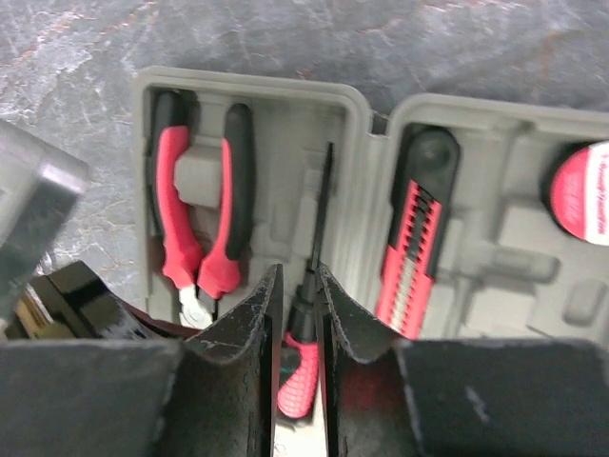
Looking at the spot at <149, 89> and the spot at <148, 255>, the one further back is the spot at <148, 255>.
The additional distance from the camera to the case at <286, 153>, beyond the spot at <54, 200>, is eleven centimetres.
The distance from the camera to the spot at <382, 132> is eighteen centimetres.
